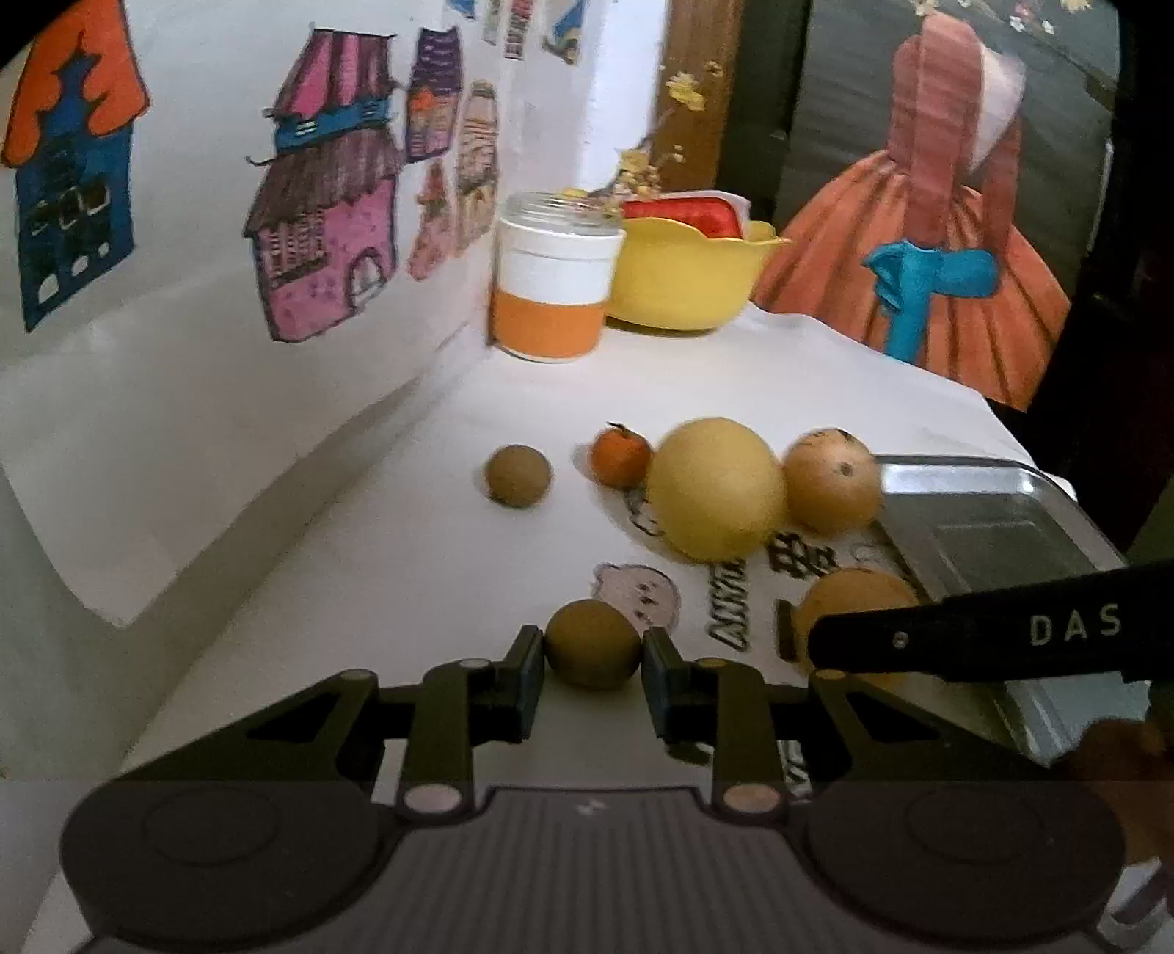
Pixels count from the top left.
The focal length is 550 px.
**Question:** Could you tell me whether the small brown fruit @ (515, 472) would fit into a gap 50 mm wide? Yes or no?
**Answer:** Yes.

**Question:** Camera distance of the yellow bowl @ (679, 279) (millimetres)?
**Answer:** 387 mm.

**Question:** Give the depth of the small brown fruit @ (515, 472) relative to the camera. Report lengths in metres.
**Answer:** 0.224 m.

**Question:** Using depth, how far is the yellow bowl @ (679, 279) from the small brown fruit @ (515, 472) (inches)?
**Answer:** 9.8 in.

